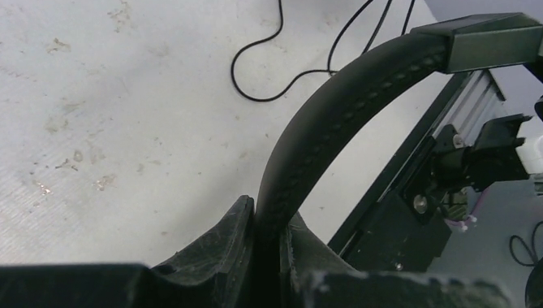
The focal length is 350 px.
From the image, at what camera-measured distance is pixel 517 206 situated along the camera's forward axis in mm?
693

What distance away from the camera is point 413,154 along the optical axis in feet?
1.82

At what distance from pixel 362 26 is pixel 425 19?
18.5 centimetres

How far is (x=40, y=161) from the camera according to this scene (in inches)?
12.12

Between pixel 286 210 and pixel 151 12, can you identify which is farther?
pixel 151 12

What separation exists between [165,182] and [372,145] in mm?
305

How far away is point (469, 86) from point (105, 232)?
0.69 meters

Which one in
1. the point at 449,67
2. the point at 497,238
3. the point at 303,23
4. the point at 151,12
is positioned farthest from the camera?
the point at 497,238

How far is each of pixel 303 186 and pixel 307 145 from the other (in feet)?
0.04

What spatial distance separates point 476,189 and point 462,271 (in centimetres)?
15.3

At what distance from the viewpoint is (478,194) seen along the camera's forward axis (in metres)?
0.63

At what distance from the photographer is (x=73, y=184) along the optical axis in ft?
1.04

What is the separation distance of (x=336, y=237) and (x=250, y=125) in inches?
7.16

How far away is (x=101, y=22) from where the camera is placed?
35.8cm

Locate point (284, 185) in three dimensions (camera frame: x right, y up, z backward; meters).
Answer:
(0.004, -0.009, -0.097)

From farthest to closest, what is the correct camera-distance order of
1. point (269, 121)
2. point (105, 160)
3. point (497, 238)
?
point (497, 238) → point (269, 121) → point (105, 160)

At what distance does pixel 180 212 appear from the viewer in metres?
0.36

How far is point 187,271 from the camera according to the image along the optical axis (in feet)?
0.24

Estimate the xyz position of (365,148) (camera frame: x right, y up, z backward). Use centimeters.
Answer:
(13.7, 0.8, -51.0)

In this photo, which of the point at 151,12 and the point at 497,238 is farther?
the point at 497,238

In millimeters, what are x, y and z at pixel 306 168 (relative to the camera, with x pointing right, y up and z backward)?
(10, -4, -95)

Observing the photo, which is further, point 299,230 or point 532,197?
point 532,197

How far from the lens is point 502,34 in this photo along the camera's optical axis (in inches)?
3.45
